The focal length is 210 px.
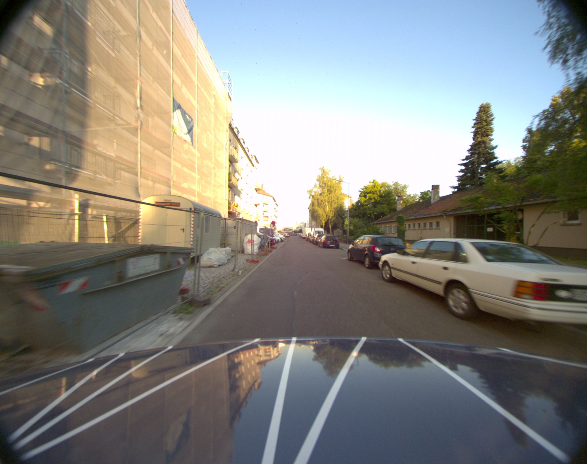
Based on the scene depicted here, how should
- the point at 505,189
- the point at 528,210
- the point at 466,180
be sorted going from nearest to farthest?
1. the point at 505,189
2. the point at 528,210
3. the point at 466,180

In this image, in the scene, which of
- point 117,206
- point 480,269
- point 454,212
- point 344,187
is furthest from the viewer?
point 344,187

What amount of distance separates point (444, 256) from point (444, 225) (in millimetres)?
20194

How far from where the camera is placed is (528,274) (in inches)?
123

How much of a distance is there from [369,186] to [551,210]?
115 ft

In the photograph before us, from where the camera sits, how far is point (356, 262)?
1166 centimetres

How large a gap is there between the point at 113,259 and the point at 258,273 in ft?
18.7

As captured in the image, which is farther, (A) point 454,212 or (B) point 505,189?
(A) point 454,212

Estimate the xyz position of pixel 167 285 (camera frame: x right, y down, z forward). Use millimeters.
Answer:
(-2562, 1024, 4167)

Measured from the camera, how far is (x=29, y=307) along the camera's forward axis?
6.32 feet

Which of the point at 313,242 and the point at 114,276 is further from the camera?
the point at 313,242

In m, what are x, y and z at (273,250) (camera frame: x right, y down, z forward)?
(-2.00, 1.49, 18.95)

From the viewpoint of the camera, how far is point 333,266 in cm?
1005

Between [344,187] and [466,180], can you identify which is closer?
[466,180]

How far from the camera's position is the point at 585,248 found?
1069cm

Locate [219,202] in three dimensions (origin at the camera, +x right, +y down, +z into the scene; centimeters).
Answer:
(-715, -297, 1955)

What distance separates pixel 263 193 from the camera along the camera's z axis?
74207mm

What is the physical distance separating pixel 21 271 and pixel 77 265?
49 cm

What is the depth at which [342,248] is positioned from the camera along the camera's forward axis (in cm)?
2056

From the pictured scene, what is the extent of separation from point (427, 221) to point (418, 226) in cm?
191

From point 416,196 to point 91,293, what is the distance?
68.3 meters

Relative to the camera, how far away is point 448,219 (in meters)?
19.8

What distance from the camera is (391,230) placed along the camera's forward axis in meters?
32.0
